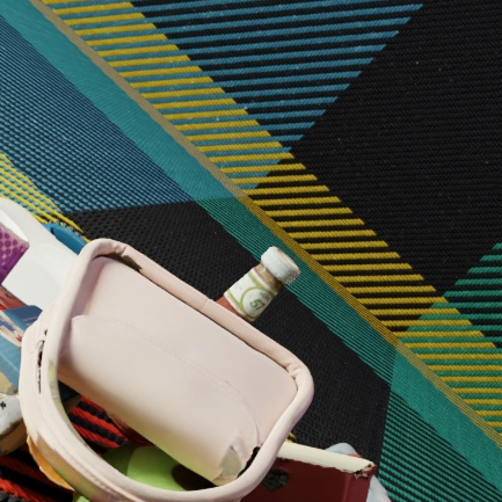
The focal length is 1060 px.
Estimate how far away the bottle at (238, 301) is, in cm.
92.0
